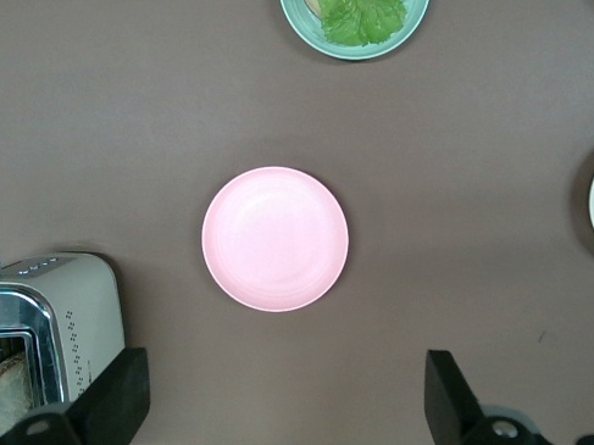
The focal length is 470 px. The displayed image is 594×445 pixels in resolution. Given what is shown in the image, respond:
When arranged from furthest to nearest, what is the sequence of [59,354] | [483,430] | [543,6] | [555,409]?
[555,409], [543,6], [59,354], [483,430]

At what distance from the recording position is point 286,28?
2.070 ft

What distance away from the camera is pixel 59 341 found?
521 mm

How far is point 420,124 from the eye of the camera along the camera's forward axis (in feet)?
2.112

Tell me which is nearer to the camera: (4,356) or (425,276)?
(4,356)

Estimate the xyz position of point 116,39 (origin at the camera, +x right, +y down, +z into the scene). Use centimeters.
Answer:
(-24.6, -25.0, 64.0)

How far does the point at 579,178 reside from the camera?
2.120ft

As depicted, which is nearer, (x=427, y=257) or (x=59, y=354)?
(x=59, y=354)

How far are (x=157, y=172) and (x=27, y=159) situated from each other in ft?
0.601

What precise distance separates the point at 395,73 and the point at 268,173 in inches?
8.73

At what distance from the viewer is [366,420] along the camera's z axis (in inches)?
27.92

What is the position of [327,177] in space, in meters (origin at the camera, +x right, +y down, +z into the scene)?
(0.043, -0.064, 0.660)

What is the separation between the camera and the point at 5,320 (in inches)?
20.20

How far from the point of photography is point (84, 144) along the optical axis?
2.174 feet

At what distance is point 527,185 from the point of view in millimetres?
650

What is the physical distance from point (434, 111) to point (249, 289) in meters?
0.358

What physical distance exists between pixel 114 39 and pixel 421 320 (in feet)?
1.910

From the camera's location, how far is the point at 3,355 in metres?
0.530

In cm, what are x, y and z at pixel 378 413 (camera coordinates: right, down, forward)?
(12.2, 28.3, 70.7)

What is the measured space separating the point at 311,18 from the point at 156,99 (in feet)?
0.781

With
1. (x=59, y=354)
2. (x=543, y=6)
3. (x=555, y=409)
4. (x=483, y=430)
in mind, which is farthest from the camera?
(x=555, y=409)

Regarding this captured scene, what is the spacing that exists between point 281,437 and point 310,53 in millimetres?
558

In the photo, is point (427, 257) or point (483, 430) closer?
point (483, 430)
